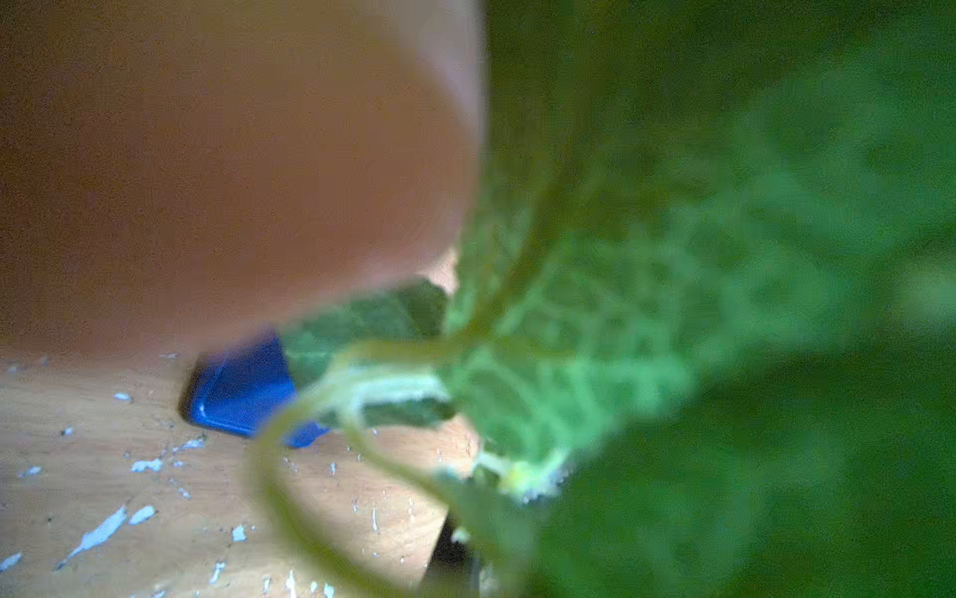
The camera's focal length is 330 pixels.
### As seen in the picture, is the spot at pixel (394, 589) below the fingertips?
Yes.

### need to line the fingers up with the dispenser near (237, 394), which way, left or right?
Left.

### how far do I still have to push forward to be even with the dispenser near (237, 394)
Approximately 51 millimetres.

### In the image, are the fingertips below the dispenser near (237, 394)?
Yes.

